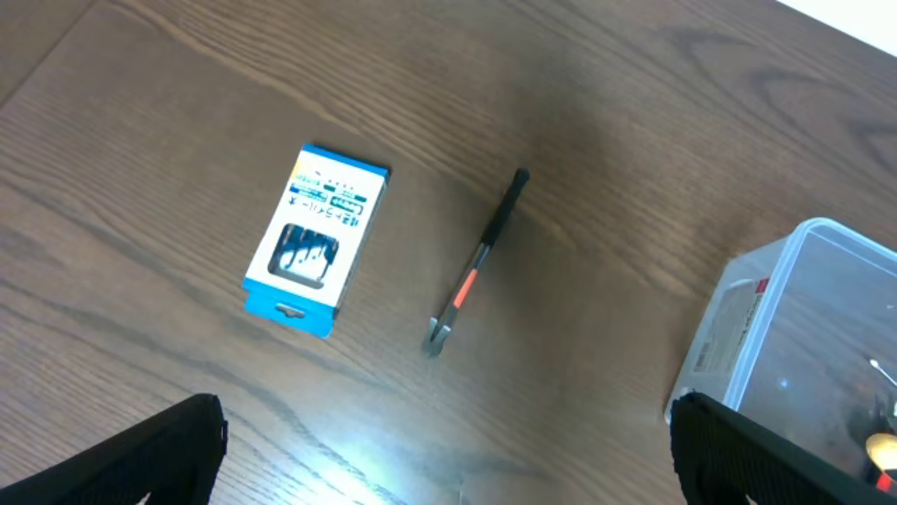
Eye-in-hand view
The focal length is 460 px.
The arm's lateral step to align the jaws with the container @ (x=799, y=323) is 31.4cm to the right.
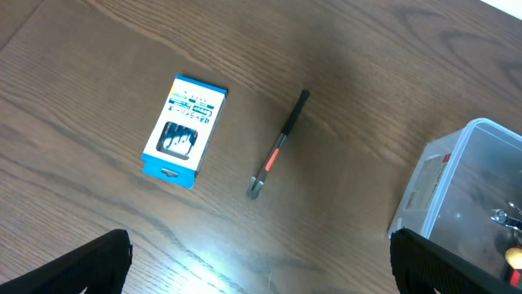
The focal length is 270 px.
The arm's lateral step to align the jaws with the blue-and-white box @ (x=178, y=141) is 11.7cm to the left.
